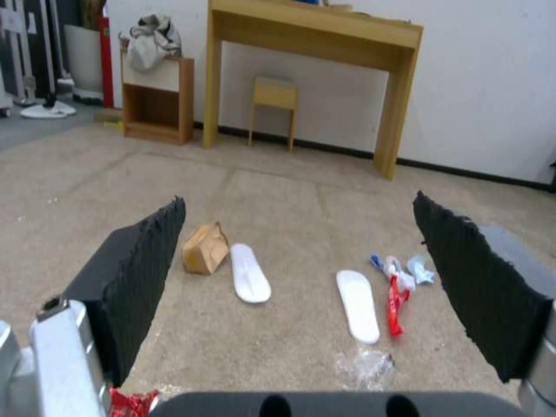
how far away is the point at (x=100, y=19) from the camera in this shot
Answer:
around 7.8 ft
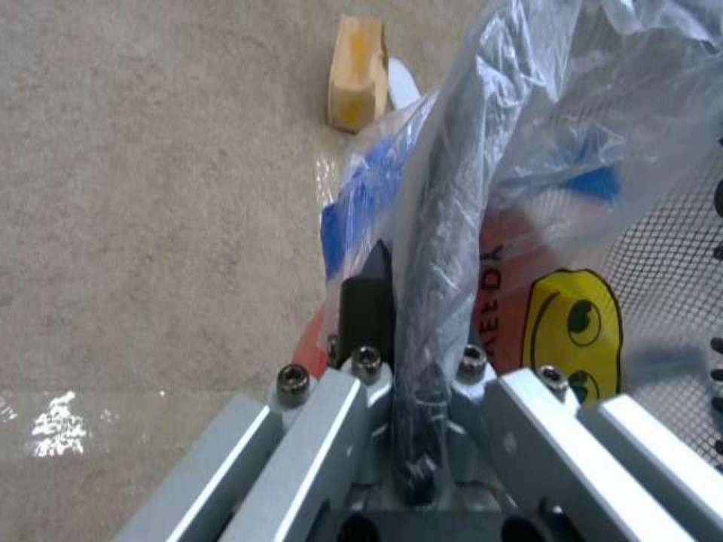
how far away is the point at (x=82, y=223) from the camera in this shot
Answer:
around 1.2 ft
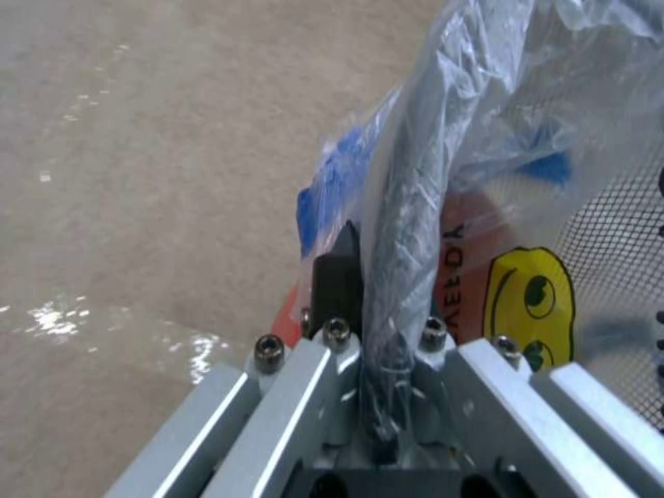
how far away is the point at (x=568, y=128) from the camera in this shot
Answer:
around 0.5 ft
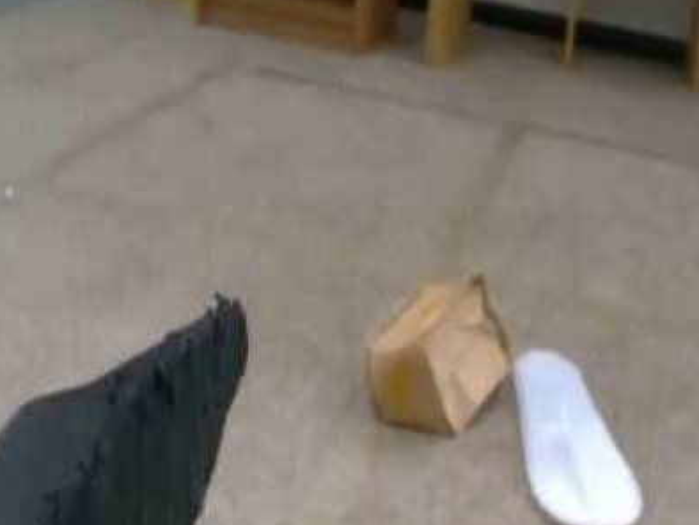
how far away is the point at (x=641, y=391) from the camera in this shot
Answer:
around 3.1 ft
